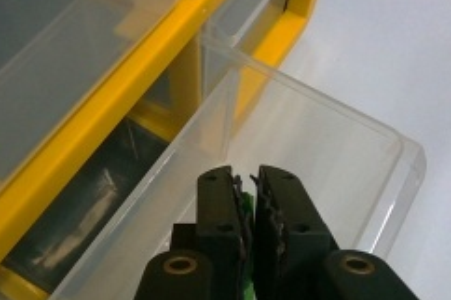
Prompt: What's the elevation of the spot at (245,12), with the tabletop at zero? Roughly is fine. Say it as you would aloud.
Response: Ten centimetres

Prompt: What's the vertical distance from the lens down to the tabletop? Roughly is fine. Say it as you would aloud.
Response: Twenty-two centimetres

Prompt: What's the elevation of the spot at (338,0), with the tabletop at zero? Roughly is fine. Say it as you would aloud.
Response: Zero centimetres

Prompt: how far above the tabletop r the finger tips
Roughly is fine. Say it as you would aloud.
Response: Twelve centimetres

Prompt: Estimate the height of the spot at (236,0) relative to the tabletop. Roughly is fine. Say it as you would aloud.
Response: Eleven centimetres

